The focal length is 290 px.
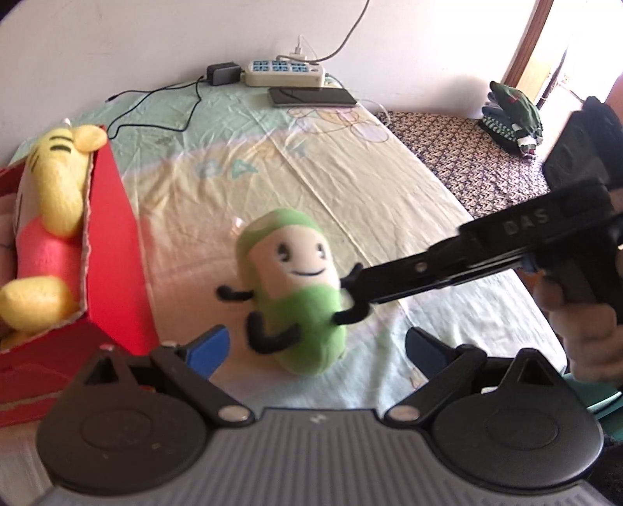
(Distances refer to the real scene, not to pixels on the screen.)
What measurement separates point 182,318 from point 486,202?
0.699 meters

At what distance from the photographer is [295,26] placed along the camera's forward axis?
516 millimetres

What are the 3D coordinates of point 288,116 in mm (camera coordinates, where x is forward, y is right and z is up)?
(456, -57, 245)

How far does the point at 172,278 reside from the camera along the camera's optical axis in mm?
256

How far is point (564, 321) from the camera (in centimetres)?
11.7

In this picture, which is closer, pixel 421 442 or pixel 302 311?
pixel 421 442

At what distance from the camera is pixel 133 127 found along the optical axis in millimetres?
392

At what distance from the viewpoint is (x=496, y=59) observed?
80.9 centimetres

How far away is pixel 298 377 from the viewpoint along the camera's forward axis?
0.225m

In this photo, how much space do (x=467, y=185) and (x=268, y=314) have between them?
65.6 cm

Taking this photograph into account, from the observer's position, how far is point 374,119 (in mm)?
501

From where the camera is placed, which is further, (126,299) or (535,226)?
(126,299)

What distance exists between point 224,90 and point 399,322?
1.764 feet

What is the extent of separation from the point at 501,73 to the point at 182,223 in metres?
1.342

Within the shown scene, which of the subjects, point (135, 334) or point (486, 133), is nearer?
point (135, 334)

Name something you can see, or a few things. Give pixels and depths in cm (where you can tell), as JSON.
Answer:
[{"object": "black cable", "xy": [153, 122]}, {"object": "phone", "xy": [314, 97], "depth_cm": 50.2}, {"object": "yellow plush", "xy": [51, 218]}, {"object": "green bean-shaped plush", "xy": [296, 284], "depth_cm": 19.3}, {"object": "red box", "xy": [113, 249], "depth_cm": 16.7}, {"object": "power strip", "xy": [284, 74], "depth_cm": 50.6}]

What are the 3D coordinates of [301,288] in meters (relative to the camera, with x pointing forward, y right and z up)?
(0.192, -0.013, -0.019)

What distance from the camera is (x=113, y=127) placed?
1.276ft
